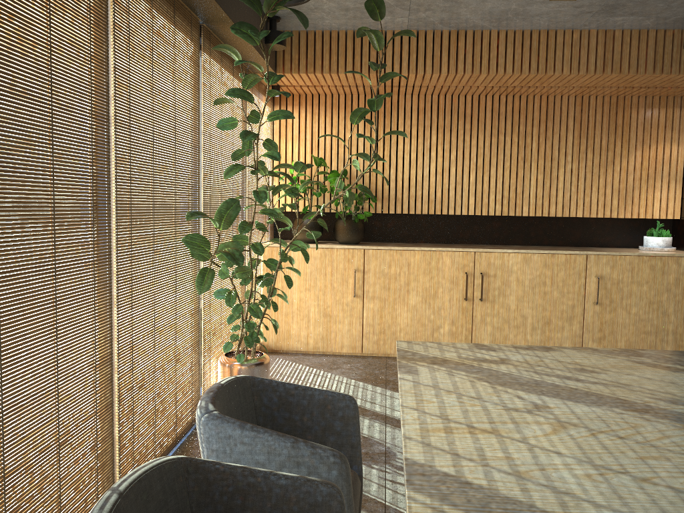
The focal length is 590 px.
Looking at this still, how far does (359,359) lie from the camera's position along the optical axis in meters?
6.69

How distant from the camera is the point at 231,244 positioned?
13.8 feet

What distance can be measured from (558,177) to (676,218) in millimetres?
1455

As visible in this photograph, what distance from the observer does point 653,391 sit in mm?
2603

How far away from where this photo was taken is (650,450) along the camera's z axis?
195 centimetres

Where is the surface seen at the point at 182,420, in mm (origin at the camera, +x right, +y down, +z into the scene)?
(-1143, 1176, 4249)

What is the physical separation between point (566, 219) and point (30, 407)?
253 inches

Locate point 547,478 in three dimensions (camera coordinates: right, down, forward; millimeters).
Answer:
(601, 650, 1733)

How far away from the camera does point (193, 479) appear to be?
1843mm

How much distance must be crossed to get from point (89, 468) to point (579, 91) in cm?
617

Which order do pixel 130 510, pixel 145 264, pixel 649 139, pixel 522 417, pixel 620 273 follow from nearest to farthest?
pixel 130 510
pixel 522 417
pixel 145 264
pixel 620 273
pixel 649 139

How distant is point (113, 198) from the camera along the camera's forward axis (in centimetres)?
311

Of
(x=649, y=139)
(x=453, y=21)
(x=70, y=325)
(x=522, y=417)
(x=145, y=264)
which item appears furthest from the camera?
(x=649, y=139)

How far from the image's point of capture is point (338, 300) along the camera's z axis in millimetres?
6778

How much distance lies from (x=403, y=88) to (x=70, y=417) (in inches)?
204

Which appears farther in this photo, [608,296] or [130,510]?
[608,296]

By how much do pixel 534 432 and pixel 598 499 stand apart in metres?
0.48

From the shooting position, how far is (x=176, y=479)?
1808 millimetres

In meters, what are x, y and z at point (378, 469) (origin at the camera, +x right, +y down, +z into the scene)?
(0.24, 1.39, 3.87)

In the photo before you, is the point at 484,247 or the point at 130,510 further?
the point at 484,247

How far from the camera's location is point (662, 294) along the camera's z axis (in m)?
6.50

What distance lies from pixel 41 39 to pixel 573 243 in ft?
21.0

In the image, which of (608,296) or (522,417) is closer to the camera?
(522,417)
